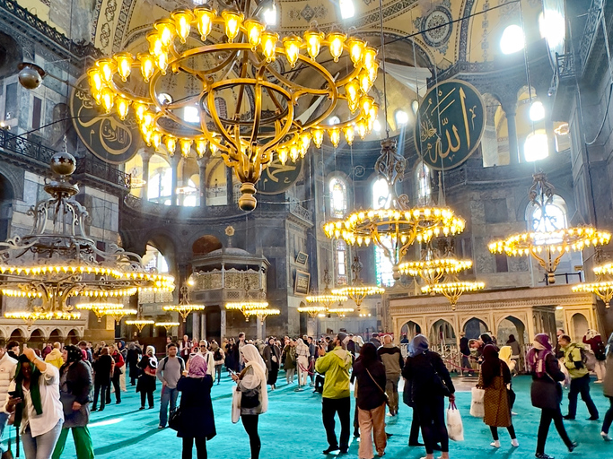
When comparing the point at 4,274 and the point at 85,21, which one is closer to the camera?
the point at 4,274

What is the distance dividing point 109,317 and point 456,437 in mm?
12249

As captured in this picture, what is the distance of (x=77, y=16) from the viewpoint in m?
14.7

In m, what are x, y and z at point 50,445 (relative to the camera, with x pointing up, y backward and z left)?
(-1.63, -3.79, 1.93)

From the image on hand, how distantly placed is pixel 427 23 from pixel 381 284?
11.0 meters

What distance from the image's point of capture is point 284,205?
65.5 ft

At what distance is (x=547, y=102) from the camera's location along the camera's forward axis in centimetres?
1609

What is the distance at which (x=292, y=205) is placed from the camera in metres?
20.3

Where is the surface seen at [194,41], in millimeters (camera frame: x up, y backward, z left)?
(7273, -19449, 4339)

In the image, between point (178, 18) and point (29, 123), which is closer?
point (178, 18)

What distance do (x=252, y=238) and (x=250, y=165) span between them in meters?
14.9

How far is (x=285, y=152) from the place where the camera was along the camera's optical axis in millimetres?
6130

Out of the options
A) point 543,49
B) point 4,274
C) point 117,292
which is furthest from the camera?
point 543,49

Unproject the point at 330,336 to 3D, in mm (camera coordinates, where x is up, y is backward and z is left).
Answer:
(-3972, -18607, -898)

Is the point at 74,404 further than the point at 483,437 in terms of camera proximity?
No

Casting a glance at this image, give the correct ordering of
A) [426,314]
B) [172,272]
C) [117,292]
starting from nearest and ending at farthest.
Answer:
[117,292] → [426,314] → [172,272]

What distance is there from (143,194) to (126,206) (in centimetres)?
473

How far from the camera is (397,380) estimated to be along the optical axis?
6637 mm

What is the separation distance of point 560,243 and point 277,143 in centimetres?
687

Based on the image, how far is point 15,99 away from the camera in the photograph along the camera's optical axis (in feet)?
42.7

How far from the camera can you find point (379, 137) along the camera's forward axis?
23.7 m

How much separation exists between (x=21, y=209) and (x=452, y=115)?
10431mm

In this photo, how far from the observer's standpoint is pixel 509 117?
58.8ft
